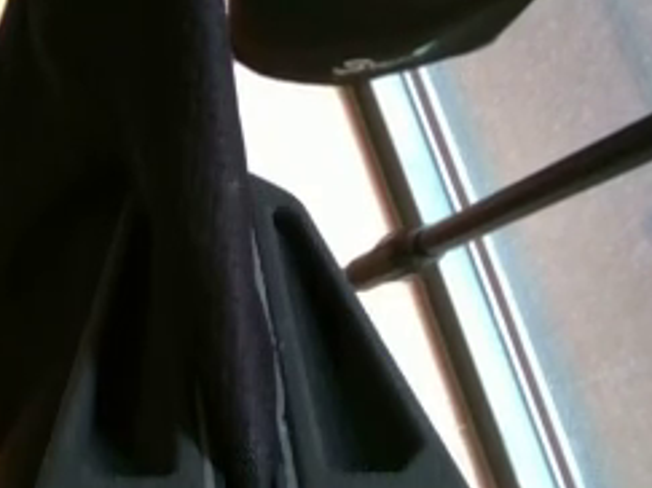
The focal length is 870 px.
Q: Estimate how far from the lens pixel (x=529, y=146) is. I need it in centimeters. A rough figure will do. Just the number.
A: 144
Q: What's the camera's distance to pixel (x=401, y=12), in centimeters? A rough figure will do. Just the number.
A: 66
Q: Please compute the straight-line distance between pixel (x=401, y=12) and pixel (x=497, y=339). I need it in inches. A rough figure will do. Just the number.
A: 36
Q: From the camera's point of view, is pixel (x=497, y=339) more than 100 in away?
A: No.
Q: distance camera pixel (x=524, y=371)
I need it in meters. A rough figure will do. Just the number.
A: 1.49
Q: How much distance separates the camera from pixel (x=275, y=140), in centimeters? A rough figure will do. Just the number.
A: 143
